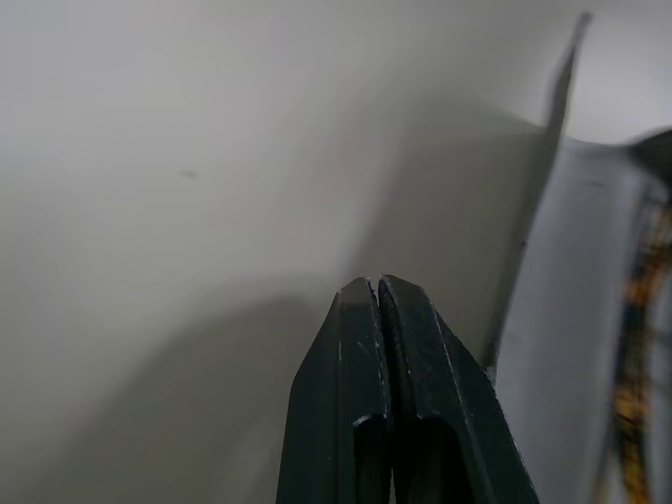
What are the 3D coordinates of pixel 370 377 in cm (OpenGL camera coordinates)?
(0.5, -1.8, -6.2)

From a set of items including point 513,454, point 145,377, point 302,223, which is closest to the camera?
point 513,454

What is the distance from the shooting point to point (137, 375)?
0.098m

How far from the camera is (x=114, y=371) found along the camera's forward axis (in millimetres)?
98

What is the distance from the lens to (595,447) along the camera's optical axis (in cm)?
10.1

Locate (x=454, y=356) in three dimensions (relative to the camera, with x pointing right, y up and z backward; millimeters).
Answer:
(19, -17, -68)

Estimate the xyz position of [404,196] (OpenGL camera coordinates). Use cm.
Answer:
(2.2, 1.8, -13.3)

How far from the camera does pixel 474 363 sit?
6.7 cm

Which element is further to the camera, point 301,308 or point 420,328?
point 301,308

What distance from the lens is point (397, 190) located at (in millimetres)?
133

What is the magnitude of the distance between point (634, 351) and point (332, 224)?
0.306 ft

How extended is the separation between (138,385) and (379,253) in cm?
7.3

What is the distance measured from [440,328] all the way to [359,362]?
0.054ft

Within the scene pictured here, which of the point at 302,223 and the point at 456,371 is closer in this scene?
the point at 456,371

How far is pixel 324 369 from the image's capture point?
2.59 inches

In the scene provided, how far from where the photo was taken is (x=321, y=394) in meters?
0.062

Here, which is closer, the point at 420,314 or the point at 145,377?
the point at 420,314

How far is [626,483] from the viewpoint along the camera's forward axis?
0.098 metres

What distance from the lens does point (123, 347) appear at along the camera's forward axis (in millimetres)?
100

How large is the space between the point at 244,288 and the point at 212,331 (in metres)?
0.014

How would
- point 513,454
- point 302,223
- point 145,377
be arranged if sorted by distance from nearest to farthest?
1. point 513,454
2. point 145,377
3. point 302,223
